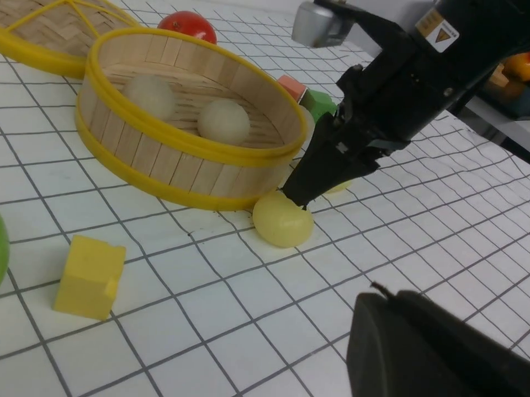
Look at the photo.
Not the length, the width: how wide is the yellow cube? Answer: To fit around the yellow cube, the fingers should spread 33 mm.
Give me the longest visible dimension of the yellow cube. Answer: End to end, the yellow cube spans about 47 mm.
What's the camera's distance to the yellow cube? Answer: The distance between the lens and the yellow cube is 298 mm.
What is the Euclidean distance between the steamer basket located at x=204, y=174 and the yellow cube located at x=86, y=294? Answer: The segment joining the steamer basket located at x=204, y=174 and the yellow cube located at x=86, y=294 has a length of 155 mm.
